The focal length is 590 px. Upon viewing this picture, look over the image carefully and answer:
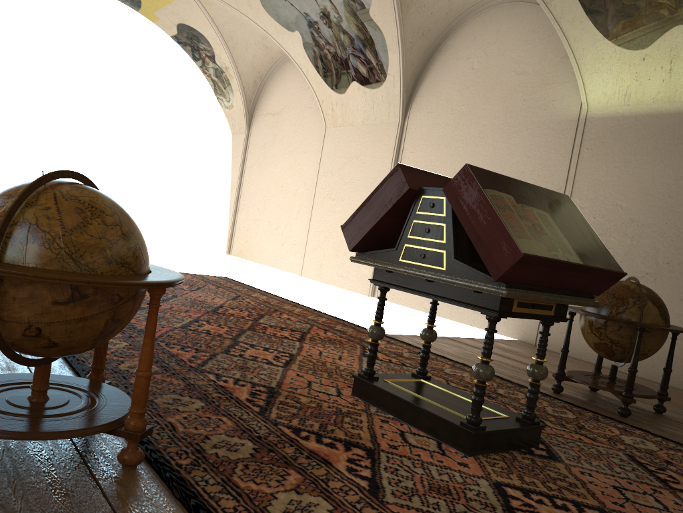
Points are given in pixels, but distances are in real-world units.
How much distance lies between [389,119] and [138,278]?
1213cm

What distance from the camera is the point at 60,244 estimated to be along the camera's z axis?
2.67m

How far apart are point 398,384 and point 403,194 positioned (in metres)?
1.60

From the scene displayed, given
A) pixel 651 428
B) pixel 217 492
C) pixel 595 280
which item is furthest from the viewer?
pixel 651 428

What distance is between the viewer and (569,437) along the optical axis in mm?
4884

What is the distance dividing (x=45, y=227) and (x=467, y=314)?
1002cm

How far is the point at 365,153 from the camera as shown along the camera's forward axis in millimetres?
14835

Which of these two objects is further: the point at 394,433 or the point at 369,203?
the point at 369,203

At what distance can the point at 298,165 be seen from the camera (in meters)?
17.5

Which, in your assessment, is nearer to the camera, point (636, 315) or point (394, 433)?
point (394, 433)

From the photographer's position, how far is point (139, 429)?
9.81 ft

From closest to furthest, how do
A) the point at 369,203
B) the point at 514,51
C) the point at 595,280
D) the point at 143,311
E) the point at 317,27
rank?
the point at 595,280, the point at 369,203, the point at 143,311, the point at 514,51, the point at 317,27

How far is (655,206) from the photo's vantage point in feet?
29.7

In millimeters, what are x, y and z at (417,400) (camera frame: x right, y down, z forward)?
(581, 1012, 4536)

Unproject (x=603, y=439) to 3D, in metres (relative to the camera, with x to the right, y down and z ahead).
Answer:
(2.22, 1.44, 5.01)

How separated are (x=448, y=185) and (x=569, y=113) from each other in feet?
24.6

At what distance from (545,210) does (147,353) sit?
2.87m

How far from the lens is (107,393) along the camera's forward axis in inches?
132

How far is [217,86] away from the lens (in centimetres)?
2042

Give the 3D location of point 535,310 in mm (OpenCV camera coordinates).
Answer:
(1372, 295, 4172)

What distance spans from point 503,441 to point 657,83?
738 cm

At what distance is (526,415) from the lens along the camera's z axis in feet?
14.5
